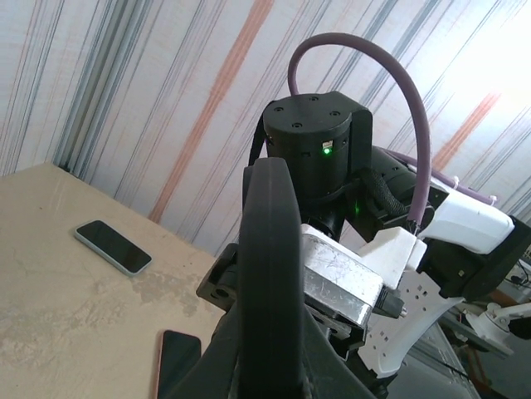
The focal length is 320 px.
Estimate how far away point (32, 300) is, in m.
0.48
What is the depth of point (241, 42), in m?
0.71
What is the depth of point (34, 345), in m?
0.43
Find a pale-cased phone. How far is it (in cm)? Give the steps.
Pixel: (114, 248)
Edge pixels: (83, 224), (143, 269)
Span in the image = √((143 − 83)² + (269 − 224)²) = 75 px
Real span ≈ 15.2 cm
Depth = focal length × real span ÷ span in the image = 320 × 15.2 ÷ 75 = 64.9 cm
